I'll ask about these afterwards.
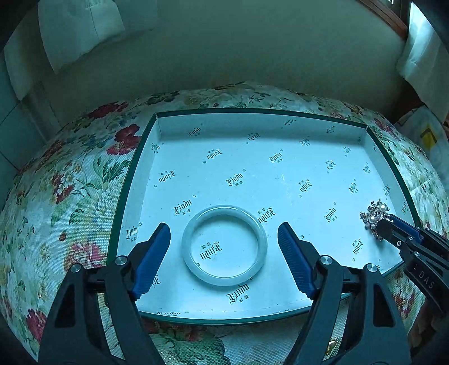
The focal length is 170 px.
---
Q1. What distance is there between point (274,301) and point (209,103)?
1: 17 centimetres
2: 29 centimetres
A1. 2

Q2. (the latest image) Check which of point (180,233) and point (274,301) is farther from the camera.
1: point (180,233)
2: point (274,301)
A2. 1

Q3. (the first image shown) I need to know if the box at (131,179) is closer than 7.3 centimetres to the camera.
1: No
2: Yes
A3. 1

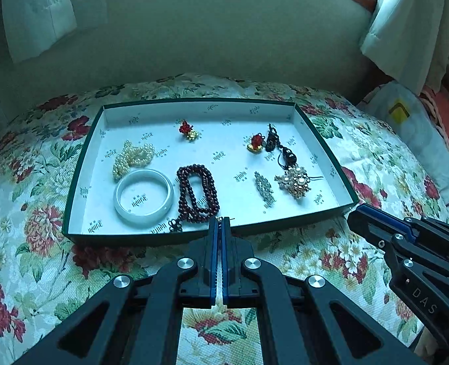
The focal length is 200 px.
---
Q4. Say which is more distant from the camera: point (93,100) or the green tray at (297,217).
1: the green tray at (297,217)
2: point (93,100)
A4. 2

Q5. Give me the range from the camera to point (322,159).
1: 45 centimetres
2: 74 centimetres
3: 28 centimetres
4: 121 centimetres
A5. 3

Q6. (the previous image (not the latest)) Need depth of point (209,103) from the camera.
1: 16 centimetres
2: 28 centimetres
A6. 2

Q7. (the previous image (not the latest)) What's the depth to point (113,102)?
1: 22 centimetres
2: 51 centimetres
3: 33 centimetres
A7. 3

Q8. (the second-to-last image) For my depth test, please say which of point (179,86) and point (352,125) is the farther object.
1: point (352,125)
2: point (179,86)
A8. 2

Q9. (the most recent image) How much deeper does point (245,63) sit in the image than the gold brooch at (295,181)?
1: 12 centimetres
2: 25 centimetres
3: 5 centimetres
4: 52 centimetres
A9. 2

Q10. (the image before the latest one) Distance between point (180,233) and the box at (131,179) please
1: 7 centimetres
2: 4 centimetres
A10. 1

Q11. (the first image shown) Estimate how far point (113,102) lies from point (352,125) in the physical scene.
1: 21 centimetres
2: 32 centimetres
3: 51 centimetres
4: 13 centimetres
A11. 3

